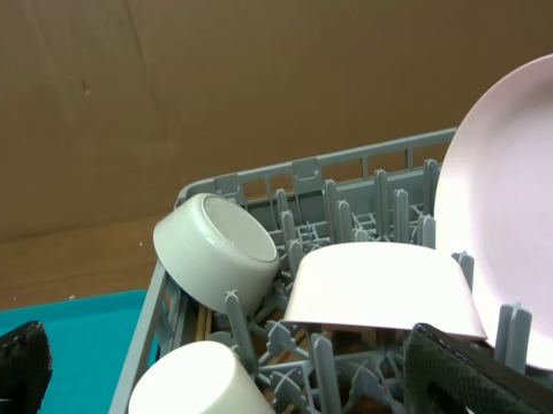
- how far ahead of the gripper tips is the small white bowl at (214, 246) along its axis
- Roughly 17.7 cm
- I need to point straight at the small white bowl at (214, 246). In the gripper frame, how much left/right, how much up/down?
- Left: 1.0 cm, down: 7.7 cm
